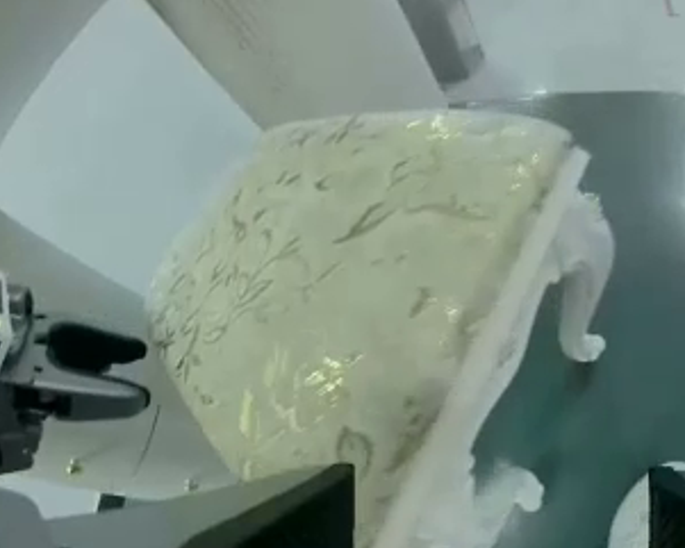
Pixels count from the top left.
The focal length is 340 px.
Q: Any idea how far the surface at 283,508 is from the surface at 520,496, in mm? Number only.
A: 455
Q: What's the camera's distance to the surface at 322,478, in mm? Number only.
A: 74
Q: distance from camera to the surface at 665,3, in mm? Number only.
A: 1111
